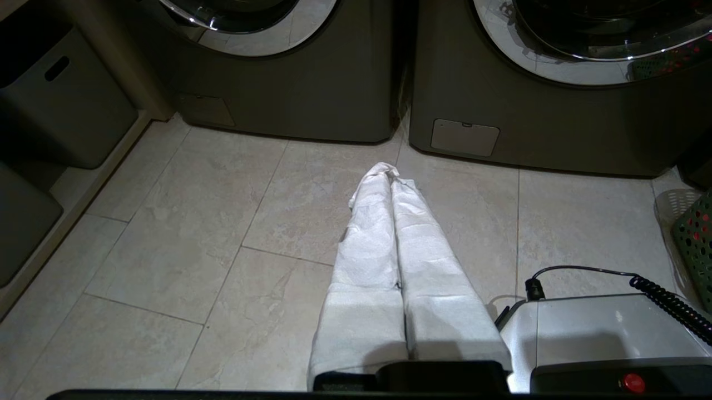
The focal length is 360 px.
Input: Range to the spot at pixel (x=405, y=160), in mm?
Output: Approximately 1074 mm.
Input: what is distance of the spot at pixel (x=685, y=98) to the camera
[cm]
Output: Approximately 75.1 cm.
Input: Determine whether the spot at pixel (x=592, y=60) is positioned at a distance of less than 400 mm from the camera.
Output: No.
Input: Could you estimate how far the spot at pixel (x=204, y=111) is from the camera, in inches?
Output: Approximately 43.9 in.
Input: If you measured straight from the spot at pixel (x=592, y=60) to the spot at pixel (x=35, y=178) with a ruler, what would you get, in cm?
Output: Approximately 147.4 cm.
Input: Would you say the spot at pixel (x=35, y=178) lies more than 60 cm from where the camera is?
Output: Yes.
